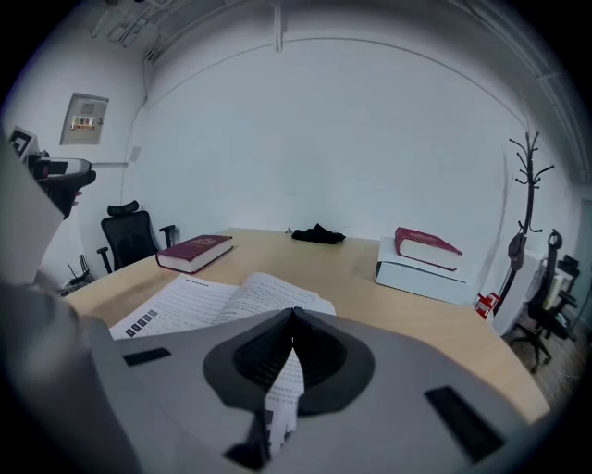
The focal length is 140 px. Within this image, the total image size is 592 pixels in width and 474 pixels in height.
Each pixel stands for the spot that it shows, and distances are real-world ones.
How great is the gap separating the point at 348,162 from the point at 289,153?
316 millimetres

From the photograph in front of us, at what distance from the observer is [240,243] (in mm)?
583

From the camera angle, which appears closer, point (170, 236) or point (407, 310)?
point (407, 310)

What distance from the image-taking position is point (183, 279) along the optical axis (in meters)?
0.258

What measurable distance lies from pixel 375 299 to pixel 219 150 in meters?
1.078

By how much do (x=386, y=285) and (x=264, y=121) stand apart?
3.123 ft

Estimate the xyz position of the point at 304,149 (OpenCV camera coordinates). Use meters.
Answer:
(0.052, -0.473, 0.662)

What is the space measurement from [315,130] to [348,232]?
58.1 centimetres

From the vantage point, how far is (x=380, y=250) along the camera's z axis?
1.181ft

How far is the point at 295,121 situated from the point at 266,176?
344 millimetres

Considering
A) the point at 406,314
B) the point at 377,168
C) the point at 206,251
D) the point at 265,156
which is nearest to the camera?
the point at 406,314

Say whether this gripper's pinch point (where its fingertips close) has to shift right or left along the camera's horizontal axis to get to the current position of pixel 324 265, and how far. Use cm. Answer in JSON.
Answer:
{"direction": "right", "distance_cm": 9.4}

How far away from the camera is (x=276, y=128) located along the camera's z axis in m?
0.654

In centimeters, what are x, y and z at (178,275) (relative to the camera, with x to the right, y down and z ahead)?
(-30.2, 9.4, 29.3)

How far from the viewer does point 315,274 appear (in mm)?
352

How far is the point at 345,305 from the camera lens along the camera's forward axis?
0.793 ft

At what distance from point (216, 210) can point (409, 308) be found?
105.0 cm

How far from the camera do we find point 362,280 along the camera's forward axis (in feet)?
1.072

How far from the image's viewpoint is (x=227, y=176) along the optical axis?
78.8 centimetres

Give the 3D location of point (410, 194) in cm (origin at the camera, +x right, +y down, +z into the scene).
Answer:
(62.0, -23.8, 60.8)

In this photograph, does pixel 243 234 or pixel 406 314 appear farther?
pixel 243 234

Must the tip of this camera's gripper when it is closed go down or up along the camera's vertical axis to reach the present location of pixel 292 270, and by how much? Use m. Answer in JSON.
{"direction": "down", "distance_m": 0.032}

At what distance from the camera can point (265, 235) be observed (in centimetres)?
70.7

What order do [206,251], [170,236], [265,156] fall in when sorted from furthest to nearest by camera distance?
[170,236] > [265,156] > [206,251]

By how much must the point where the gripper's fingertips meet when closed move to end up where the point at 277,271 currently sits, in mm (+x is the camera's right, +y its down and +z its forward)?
(-40, 33, 252)

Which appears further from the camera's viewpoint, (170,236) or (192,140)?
(170,236)

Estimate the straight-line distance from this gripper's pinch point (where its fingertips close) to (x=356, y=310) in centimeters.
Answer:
18.5
